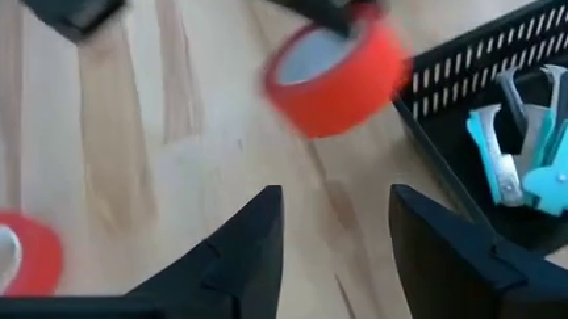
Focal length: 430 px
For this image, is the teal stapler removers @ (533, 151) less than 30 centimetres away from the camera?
yes
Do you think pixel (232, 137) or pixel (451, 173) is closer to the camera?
pixel (451, 173)
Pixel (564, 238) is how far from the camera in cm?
17
